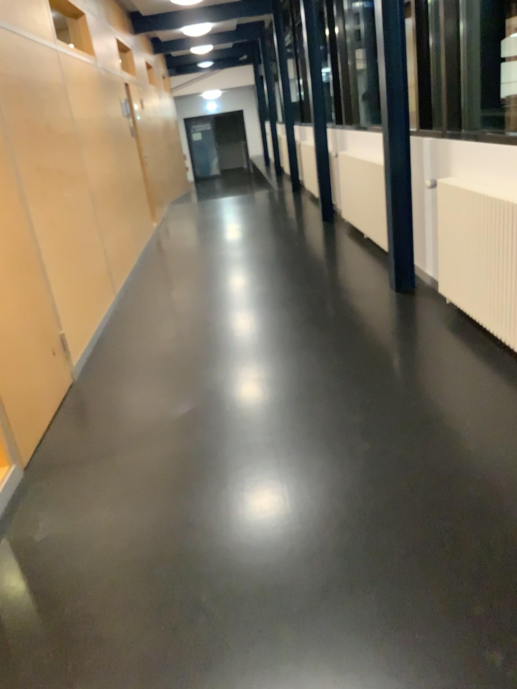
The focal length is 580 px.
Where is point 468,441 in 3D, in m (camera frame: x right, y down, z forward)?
(0.88, 0.44, 2.40)

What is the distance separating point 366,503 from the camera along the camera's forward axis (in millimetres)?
2131

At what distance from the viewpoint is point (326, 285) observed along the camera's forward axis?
4695mm

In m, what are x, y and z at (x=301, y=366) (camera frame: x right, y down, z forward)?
(0.26, 0.17, 3.35)

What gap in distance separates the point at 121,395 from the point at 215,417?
0.70m

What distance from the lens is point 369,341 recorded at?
11.6 feet

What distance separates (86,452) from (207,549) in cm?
99

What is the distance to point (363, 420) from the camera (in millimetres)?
2691

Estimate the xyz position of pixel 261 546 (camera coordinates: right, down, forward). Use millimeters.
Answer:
(14, 724, 1993)

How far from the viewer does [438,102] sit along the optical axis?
368cm

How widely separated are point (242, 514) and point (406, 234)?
107 inches

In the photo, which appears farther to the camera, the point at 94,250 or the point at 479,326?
the point at 94,250

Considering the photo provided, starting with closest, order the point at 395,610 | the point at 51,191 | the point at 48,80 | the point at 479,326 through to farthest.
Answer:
the point at 395,610
the point at 479,326
the point at 51,191
the point at 48,80

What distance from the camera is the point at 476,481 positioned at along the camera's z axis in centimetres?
216

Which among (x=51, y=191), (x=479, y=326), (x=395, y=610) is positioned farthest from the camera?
(x=51, y=191)

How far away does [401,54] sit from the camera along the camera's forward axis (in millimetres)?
3820

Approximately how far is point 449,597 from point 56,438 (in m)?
2.02

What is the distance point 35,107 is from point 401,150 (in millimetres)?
2458

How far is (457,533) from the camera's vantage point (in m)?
1.93

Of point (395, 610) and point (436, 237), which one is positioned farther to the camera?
point (436, 237)

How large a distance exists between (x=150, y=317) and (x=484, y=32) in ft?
10.1

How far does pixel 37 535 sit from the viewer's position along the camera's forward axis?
220 cm

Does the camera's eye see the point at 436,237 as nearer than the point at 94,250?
Yes
